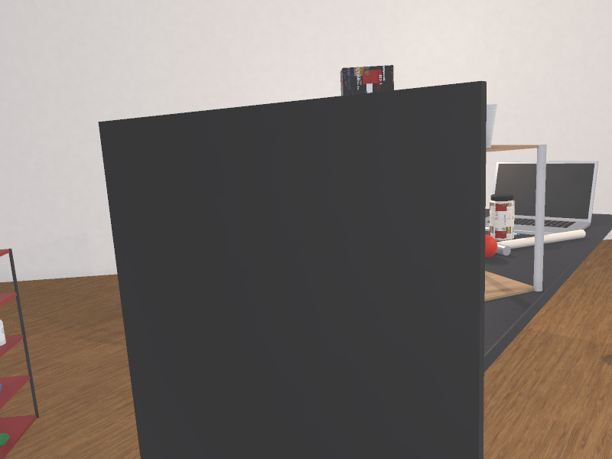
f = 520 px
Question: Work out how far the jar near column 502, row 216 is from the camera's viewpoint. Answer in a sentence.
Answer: Judging by eye, the jar near column 502, row 216 is 5 ft from the camera.

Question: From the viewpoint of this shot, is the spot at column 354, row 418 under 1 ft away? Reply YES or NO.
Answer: NO

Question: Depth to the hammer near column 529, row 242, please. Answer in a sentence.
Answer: Judging by eye, the hammer near column 529, row 242 is 5 ft from the camera.

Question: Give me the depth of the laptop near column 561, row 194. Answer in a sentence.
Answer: Looking through the camera, the laptop near column 561, row 194 is about 6 ft away.

